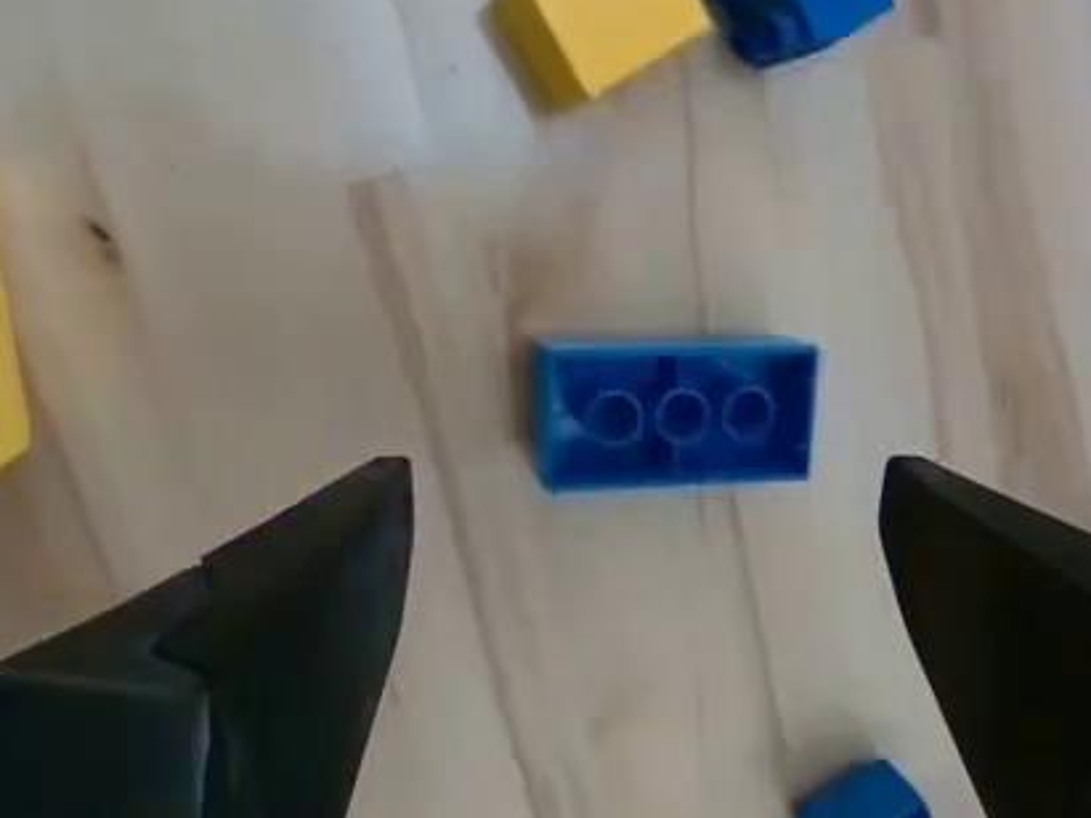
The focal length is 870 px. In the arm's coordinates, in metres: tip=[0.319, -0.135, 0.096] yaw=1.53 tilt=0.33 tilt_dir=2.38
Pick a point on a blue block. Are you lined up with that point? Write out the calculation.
Blue block: at (678, 410)
Going straight down, the gripper lands at: (518, 381)
Offset right in the picture ≈ 0.034 m
Offset up in the picture ≈ -0.005 m
Picture right, in the arm's axes = (cos(yaw), sin(yaw)) = (cos(1.53), sin(1.53)) = (0.041, 0.999)
Picture up, in the arm's axes = (-sin(yaw), cos(yaw)) = (-0.999, 0.041)
Move = offset right × picture right + offset up × picture up = 0.034 × (0.041, 0.999) + (-0.005) × (-0.999, 0.041) = (0.006, 0.034) m
Goal = tip + move = (0.319, -0.135) + (0.006, 0.034) = (0.325, -0.101) m
Length of the move = √(0.006² + 0.034²) = 0.035 m
Lined up (within 0.02 m)? 0.035 ≥ 0.02, so no
